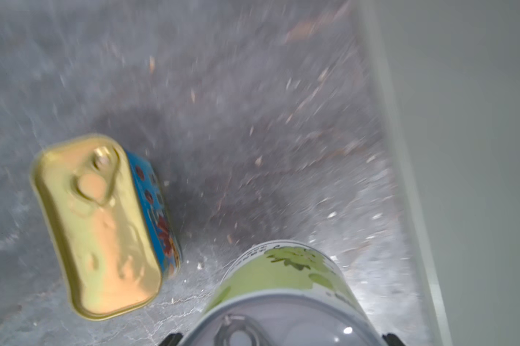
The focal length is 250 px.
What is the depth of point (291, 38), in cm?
20.8
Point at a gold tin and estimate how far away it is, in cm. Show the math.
Pixel: (96, 185)
Endpoints: (80, 137), (136, 308)
Size in pixels = √((136 - 80)² + (308 - 137)²) = 180 px
Real size ≈ 10.3 cm
Depth = focal length × real size / size in pixels = 250 × 10.3 / 180 = 14.3 cm
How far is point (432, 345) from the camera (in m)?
0.218
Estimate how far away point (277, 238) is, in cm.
20.8
